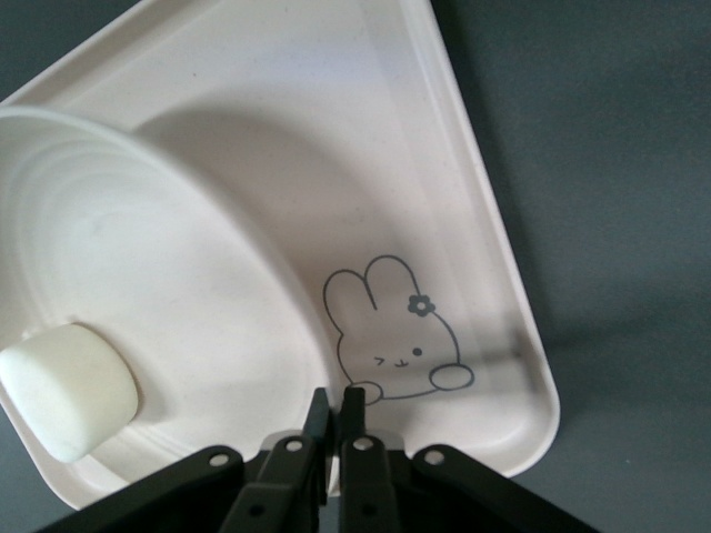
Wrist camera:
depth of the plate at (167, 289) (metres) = 0.178
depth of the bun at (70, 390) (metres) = 0.175
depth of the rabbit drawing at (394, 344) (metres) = 0.175
